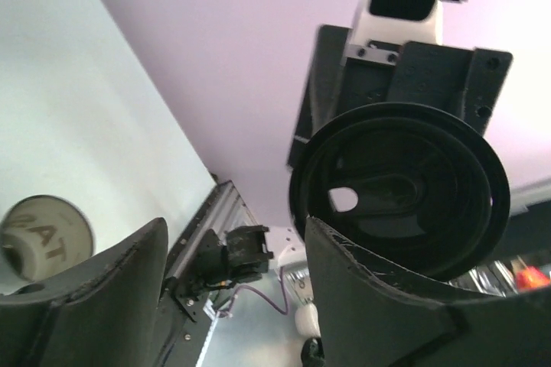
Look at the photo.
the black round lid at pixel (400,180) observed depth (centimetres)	14.9
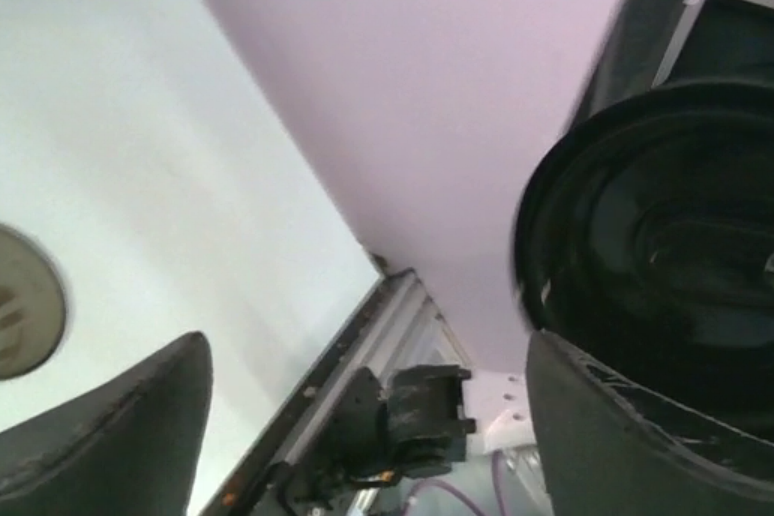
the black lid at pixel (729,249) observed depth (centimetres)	14.9
